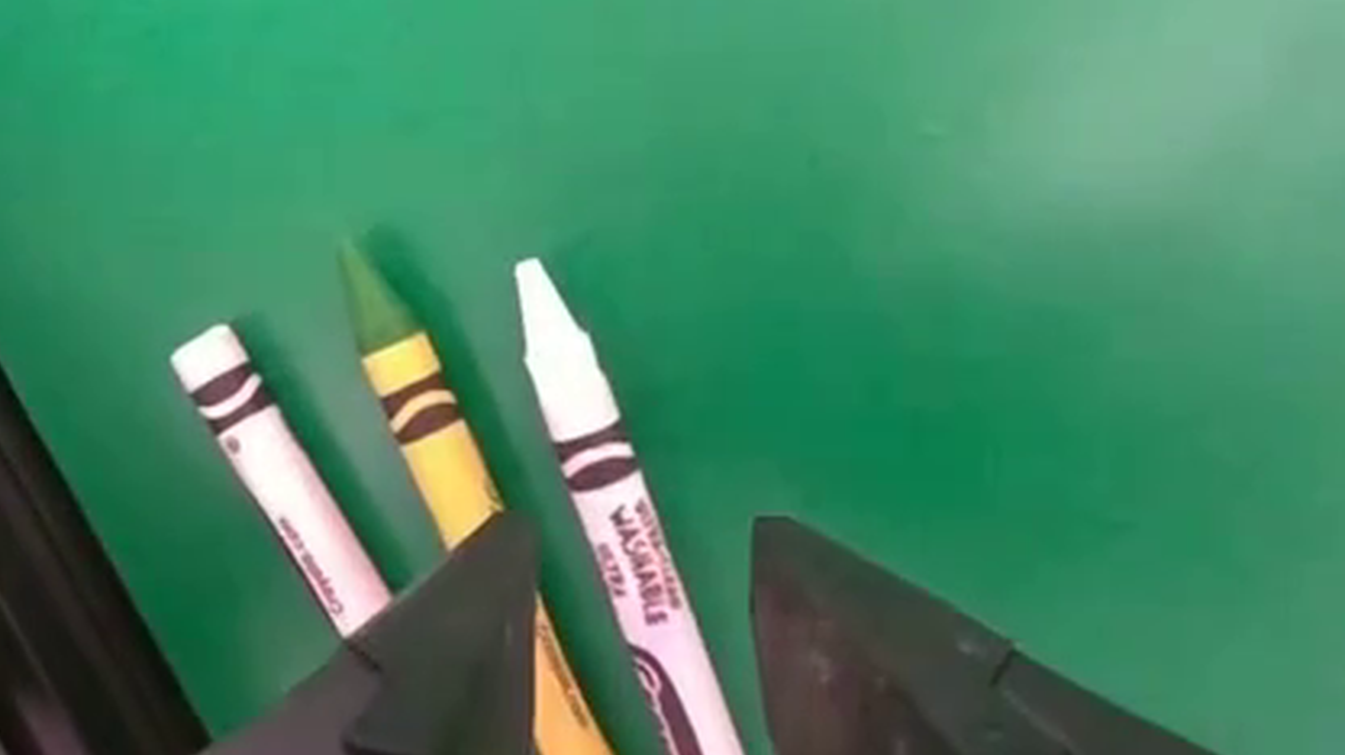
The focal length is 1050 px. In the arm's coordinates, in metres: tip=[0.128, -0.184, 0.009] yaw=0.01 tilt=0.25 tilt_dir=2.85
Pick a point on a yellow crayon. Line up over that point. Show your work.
Yellow crayon: at (401, 366)
Spot straight below the gripper: (665, 511)
Offset right in the picture ≈ -0.033 m
Offset up in the picture ≈ 0.015 m
Picture right, in the arm's axes = (cos(yaw), sin(yaw)) = (cos(0.01), sin(0.01)) = (1.000, 0.010)
Picture up, in the arm's axes = (-sin(yaw), cos(yaw)) = (-0.010, 1.000)
Move = offset right × picture right + offset up × picture up = -0.033 × (1.000, 0.010) + 0.015 × (-0.010, 1.000) = (-0.033, 0.015) m
New position = tip + move = (0.128, -0.184) + (-0.033, 0.015) = (0.095, -0.169) m
Length of the move = √((-0.033)² + 0.015²) = 0.036 m
Already lined up (within 0.02 m)? 0.036 ≥ 0.02, so no
